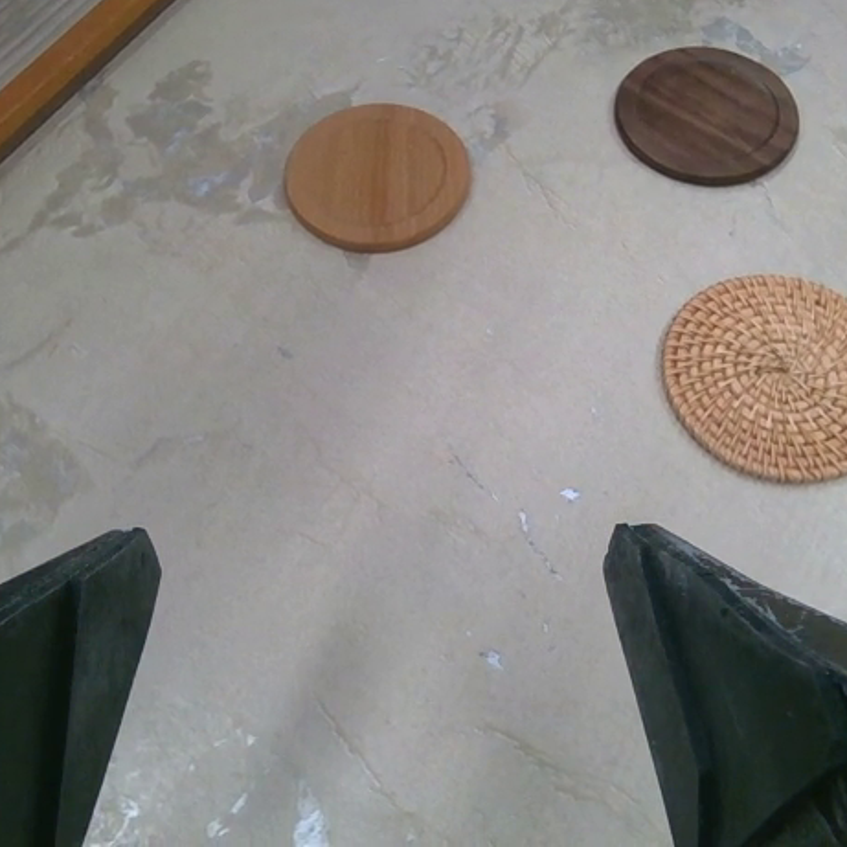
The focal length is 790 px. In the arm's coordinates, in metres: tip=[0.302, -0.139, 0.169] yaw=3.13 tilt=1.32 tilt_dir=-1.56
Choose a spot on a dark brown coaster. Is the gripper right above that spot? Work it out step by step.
Dark brown coaster: at (702, 103)
Going straight down, the gripper lands at: (432, 684)
Error right in the image: about 0.137 m
Error up in the image: about 0.276 m
Image right, in the arm's axes = (cos(yaw), sin(yaw)) = (cos(3.13), sin(3.13)) = (-1.000, 0.012)
Image up, in the arm's axes = (-sin(yaw), cos(yaw)) = (-0.012, -1.000)
Move = error right * image right + error up * image up = 0.137 * (-1.000, 0.012) + 0.276 * (-0.012, -1.000) = (-0.140, -0.274) m
Goal = tip + move = (0.302, -0.139) + (-0.140, -0.274) = (0.162, -0.413) m
Length of the move = sqrt((-0.140)^2 + (-0.274)^2) = 0.308 m
Lined up (within 0.02 m)? 0.308 >= 0.02, so no
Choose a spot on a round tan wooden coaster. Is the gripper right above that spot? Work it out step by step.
Round tan wooden coaster: at (377, 175)
Going straight down, the gripper lands at: (432, 684)
Error right in the image: about -0.026 m
Error up in the image: about 0.234 m
Image right, in the arm's axes = (cos(yaw), sin(yaw)) = (cos(3.13), sin(3.13)) = (-1.000, 0.012)
Image up, in the arm's axes = (-sin(yaw), cos(yaw)) = (-0.012, -1.000)
Move = error right * image right + error up * image up = -0.026 * (-1.000, 0.012) + 0.234 * (-0.012, -1.000) = (0.023, -0.234) m
Goal = tip + move = (0.302, -0.139) + (0.023, -0.234) = (0.325, -0.373) m
Length of the move = sqrt(0.023^2 + (-0.234)^2) = 0.235 m
Lined up (within 0.02 m)? 0.235 >= 0.02, so no
